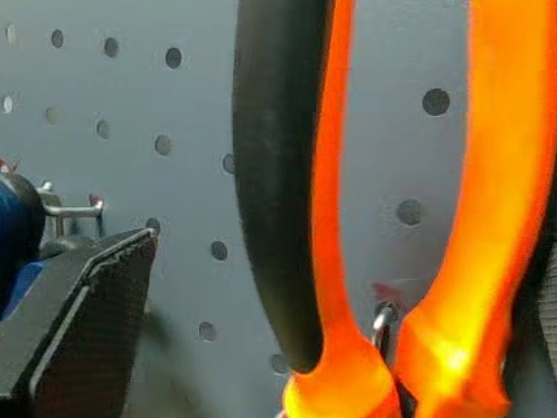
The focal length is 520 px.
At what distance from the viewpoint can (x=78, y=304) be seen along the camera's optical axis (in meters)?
0.069

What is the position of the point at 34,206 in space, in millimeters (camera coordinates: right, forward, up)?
(-67, 142, 1)

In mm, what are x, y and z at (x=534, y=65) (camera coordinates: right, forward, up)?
(39, 76, 22)

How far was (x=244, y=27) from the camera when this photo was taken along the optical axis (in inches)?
2.61

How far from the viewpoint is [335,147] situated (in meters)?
0.071

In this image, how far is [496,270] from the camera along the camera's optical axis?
0.089 m

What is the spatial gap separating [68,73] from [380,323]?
128 millimetres

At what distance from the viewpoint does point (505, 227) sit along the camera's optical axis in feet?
0.285

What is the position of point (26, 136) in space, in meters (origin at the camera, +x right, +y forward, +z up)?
(-0.090, 0.184, 0.026)

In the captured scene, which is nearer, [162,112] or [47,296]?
[47,296]

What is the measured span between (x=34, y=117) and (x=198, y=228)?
80 millimetres

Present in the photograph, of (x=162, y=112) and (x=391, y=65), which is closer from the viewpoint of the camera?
(x=391, y=65)

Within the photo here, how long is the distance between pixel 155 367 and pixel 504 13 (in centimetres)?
14.1

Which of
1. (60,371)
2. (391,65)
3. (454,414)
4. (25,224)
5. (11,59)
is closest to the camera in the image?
(60,371)

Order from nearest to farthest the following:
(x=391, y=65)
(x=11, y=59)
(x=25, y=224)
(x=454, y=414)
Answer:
(x=454, y=414) < (x=391, y=65) < (x=25, y=224) < (x=11, y=59)

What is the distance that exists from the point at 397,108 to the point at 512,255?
0.045 metres

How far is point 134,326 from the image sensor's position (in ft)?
0.291

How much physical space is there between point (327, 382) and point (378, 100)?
0.215ft

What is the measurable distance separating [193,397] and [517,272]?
0.111m

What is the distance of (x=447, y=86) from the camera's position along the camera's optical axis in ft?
0.367

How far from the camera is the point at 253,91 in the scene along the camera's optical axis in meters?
0.066

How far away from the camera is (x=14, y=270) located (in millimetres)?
143

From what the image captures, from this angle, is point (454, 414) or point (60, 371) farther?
point (454, 414)
